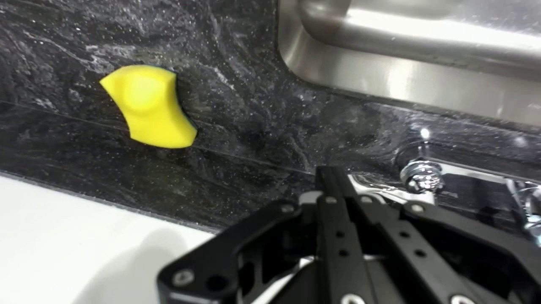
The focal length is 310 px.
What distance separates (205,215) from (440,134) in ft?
0.814

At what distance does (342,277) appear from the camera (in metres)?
0.077

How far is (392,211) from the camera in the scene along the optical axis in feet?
0.395

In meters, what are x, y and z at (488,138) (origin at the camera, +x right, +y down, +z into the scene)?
(0.197, -0.013, 0.284)

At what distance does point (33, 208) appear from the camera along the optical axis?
1.117ft

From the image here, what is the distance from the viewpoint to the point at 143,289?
0.964ft

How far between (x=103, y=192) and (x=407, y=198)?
331 mm

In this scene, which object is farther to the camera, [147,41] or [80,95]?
[80,95]

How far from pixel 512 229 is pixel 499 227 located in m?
0.013

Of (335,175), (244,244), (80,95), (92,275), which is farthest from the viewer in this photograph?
(80,95)

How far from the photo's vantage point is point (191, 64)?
0.307m

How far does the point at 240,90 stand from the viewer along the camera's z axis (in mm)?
313

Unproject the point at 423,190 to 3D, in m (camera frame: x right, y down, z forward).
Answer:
(0.142, 0.036, 0.292)

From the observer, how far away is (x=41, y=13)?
0.310m

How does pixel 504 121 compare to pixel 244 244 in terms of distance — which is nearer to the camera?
pixel 244 244

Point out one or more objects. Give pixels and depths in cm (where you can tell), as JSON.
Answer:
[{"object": "handle", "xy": [383, 190]}, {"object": "yellow sponge", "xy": [151, 107], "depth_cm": 31.9}]

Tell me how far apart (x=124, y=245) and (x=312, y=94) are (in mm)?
244

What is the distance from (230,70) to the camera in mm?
299
